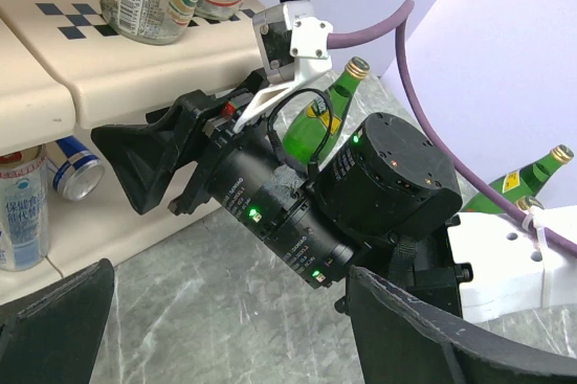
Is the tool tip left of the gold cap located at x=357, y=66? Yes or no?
yes
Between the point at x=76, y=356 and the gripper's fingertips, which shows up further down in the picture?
the point at x=76, y=356
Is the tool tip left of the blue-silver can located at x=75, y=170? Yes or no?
no
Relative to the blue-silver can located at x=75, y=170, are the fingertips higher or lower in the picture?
lower
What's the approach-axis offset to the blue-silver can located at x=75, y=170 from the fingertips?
20.1cm
